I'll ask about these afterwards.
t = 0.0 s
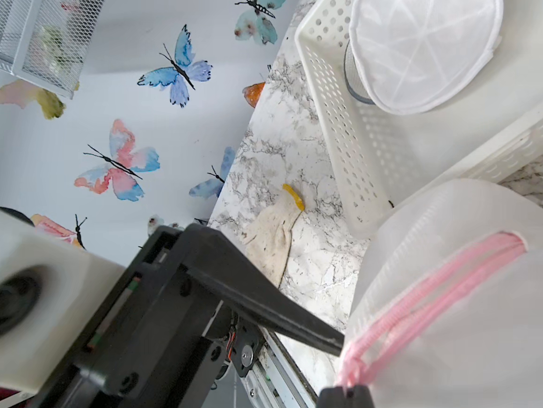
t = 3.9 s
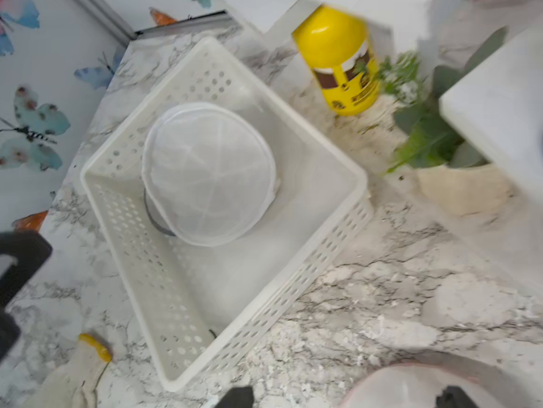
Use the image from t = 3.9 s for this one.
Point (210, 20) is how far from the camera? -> 664 millimetres
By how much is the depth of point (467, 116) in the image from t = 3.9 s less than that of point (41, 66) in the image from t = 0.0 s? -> 321 millimetres
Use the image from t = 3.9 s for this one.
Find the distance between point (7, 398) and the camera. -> 529 millimetres
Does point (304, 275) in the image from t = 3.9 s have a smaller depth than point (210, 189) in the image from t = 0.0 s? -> yes
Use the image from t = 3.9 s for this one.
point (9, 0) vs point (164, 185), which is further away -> point (9, 0)
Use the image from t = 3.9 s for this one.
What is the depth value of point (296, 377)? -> 315 millimetres
